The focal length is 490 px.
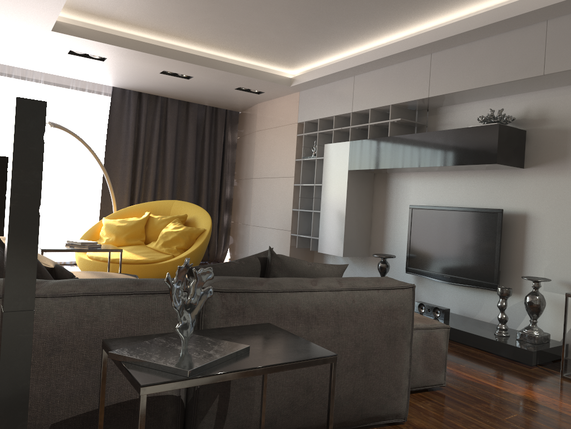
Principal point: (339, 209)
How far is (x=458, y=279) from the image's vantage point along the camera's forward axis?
443cm

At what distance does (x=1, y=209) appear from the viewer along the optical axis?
3.84m

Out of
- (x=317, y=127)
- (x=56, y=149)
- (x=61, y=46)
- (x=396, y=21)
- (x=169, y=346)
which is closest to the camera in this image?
(x=169, y=346)

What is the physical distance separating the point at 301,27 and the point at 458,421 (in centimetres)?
360

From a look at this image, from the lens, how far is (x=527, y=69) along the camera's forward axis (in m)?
3.71

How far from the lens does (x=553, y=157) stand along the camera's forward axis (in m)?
3.91

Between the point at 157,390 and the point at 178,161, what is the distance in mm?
6840

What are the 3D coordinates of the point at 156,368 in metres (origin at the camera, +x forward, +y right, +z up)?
(1.31, -0.49, -0.43)

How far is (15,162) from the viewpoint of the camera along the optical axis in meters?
1.32

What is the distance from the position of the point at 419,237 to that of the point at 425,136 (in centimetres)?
100

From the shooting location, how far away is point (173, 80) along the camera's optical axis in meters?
6.14

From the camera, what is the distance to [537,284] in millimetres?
3732

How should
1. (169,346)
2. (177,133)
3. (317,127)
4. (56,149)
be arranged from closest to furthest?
(169,346) → (317,127) → (56,149) → (177,133)

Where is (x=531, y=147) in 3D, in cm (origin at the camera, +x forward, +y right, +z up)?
(407, 159, 51)

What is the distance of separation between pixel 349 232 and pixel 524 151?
211 cm

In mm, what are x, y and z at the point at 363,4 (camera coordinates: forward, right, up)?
(3983, 200, 1661)

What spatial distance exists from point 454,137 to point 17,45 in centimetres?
454

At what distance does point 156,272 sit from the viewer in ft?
16.6

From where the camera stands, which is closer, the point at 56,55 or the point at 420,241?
the point at 420,241

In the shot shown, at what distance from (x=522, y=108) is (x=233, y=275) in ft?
9.83

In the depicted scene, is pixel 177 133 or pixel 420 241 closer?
pixel 420 241

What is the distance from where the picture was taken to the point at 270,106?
695cm

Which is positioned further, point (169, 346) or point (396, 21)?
point (396, 21)
